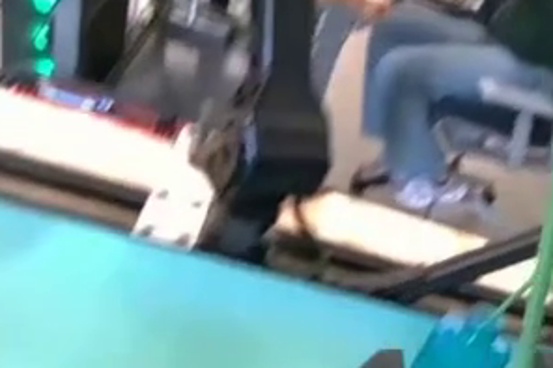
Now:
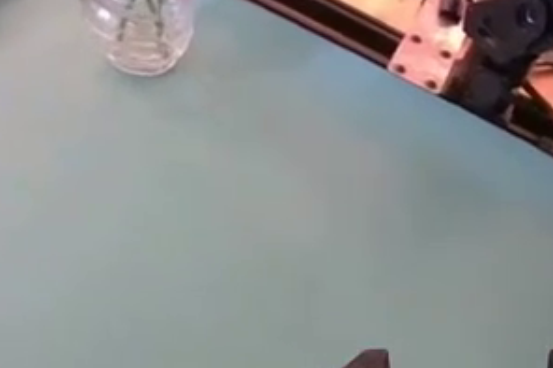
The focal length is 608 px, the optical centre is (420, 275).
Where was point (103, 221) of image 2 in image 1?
out of view
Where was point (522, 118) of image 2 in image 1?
[289, 251]
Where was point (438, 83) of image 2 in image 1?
[191, 235]
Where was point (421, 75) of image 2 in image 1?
[171, 232]
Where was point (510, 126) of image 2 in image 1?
[276, 262]
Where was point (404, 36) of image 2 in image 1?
[150, 194]
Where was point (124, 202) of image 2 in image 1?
out of view
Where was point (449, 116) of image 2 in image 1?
[205, 271]
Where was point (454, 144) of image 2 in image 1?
[218, 296]
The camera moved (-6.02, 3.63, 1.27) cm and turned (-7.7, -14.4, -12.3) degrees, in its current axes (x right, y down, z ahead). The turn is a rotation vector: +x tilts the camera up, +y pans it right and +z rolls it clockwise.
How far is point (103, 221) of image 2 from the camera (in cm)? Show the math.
Same point in image 1: out of view, so can't triangulate
Estimated depth ≈ 36.4 cm
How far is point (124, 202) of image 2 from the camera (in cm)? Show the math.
Same point in image 1: out of view, so can't triangulate
Estimated depth ≈ 37.5 cm
